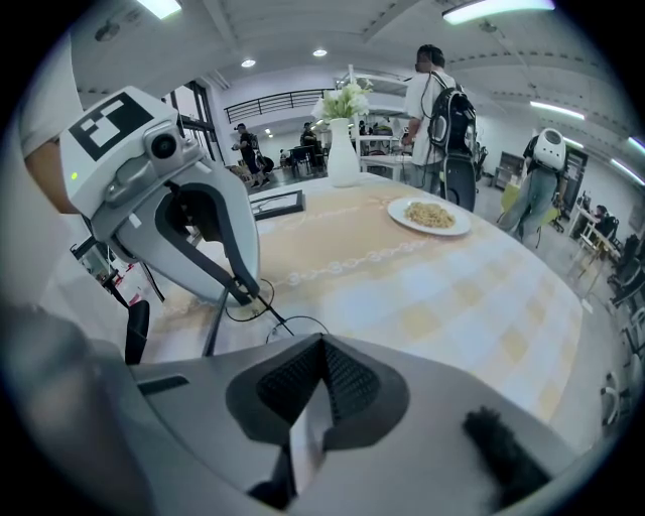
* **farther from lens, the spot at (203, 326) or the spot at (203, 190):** The spot at (203, 326)
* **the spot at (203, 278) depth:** 0.07m
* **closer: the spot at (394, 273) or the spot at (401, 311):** The spot at (401, 311)
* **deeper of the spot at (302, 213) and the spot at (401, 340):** The spot at (302, 213)
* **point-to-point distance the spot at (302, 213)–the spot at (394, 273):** 0.24m
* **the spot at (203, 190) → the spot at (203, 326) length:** 0.14m
